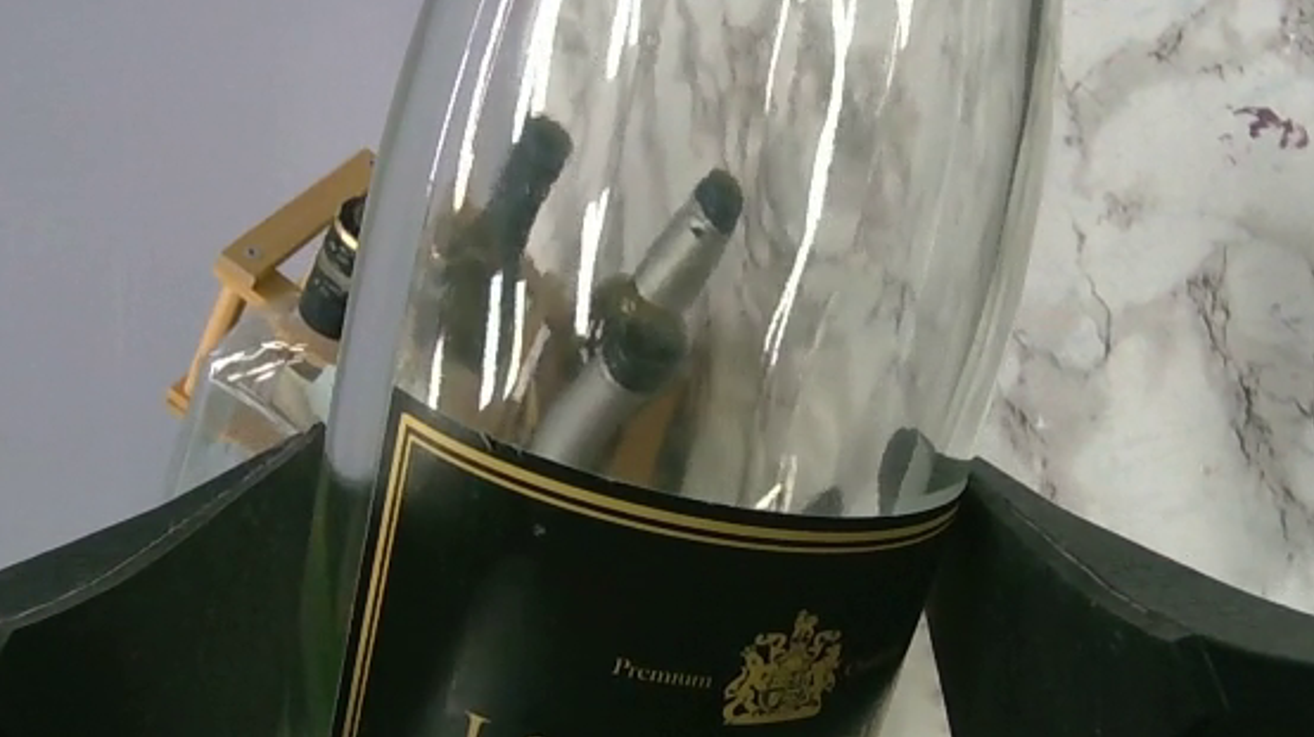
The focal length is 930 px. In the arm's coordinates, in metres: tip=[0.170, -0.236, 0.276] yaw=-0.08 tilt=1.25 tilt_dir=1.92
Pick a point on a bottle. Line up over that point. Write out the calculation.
Bottle: at (636, 496)
Where the gripper would land: (1250, 478)
Offset right in the image ≈ 0.046 m, after correcting for the viewing angle (in raw pixels, the point is left of the landing spot)
Offset up in the image ≈ -0.006 m
Image right, in the arm's axes = (cos(yaw), sin(yaw)) = (cos(-0.08), sin(-0.08)) = (0.997, -0.080)
Image up, in the arm's axes = (-sin(yaw), cos(yaw)) = (0.080, 0.997)
Move = offset right * image right + offset up * image up = 0.046 * (0.997, -0.080) + (-0.006) * (0.080, 0.997) = (0.045, -0.010) m
New position = tip + move = (0.170, -0.236) + (0.045, -0.010) = (0.215, -0.246) m
Distance to move = sqrt(0.045^2 + (-0.010)^2) = 0.046 m
Already lined up (within 0.02 m)? 0.046 >= 0.02, so no
